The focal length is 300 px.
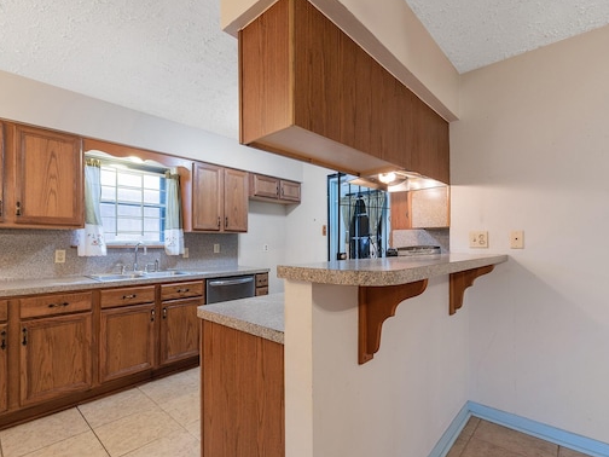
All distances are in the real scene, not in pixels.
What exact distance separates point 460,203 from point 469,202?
6cm

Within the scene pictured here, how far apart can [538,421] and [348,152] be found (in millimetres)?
2069

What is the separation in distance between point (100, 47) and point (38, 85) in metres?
0.83

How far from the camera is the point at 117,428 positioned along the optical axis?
1.97 m

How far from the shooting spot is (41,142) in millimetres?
2360

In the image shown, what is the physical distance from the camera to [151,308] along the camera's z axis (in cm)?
266

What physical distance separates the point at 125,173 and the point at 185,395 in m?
2.24

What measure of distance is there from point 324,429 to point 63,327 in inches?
87.1

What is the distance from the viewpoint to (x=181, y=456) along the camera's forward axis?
5.57ft

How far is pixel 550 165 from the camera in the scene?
1.88m

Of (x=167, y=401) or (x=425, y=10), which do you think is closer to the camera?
(x=425, y=10)

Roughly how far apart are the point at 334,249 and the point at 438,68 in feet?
8.91

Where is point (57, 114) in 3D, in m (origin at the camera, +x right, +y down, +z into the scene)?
(-1.98, -0.91, 2.43)

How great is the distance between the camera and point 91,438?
73.5 inches

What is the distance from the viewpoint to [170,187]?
3249 millimetres

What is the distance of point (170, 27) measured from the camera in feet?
5.85

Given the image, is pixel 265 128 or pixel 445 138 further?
pixel 445 138

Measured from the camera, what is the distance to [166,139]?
3102 mm

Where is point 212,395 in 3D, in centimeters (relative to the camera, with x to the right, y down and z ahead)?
(-41, 74, 133)

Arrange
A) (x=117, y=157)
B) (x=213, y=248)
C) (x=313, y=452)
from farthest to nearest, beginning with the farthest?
(x=213, y=248), (x=117, y=157), (x=313, y=452)

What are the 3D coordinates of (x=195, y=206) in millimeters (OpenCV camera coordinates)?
(-1184, -240, 3270)

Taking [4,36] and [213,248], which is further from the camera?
[213,248]

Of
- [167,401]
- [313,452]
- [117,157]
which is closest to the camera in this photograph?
[313,452]
